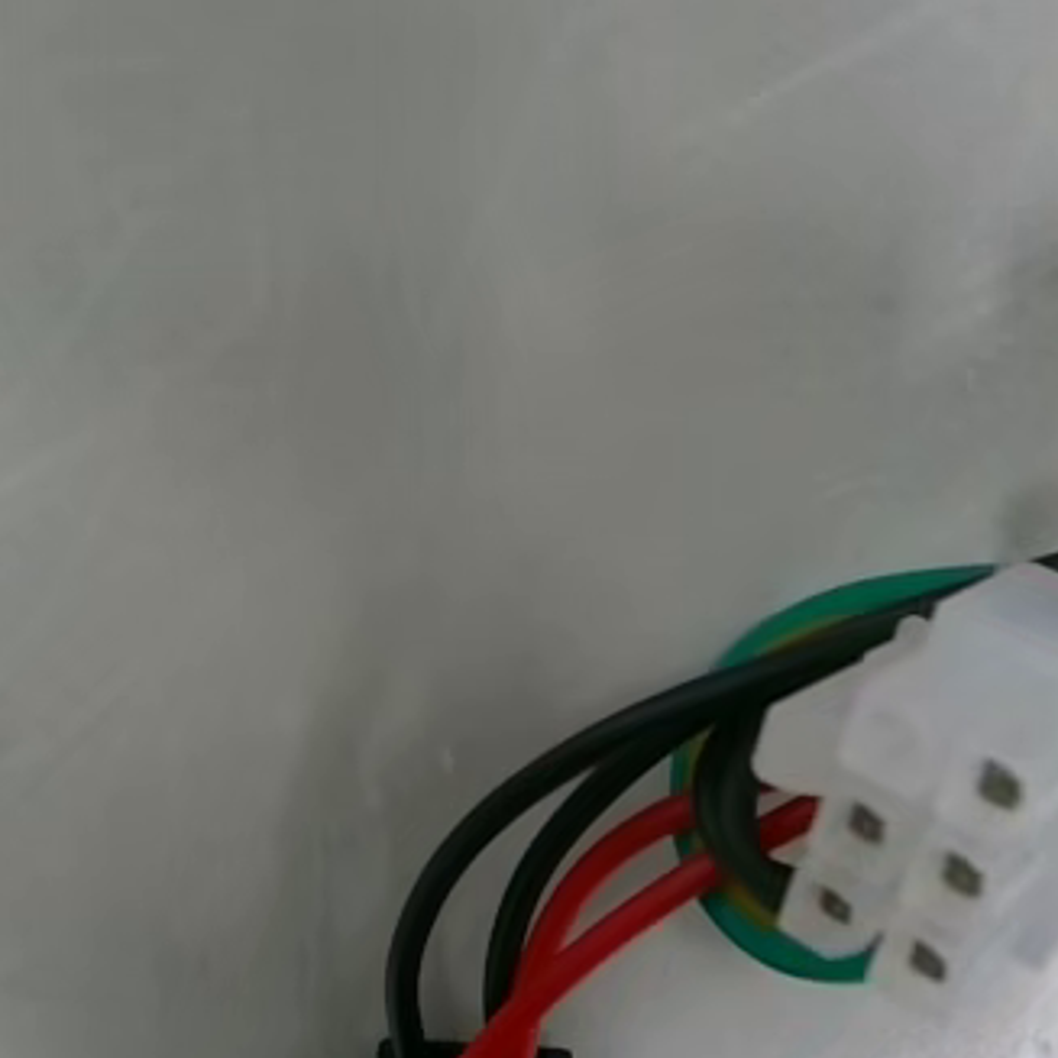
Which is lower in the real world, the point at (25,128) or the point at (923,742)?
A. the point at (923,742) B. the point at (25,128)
B
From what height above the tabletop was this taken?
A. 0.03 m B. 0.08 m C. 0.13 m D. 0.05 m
B
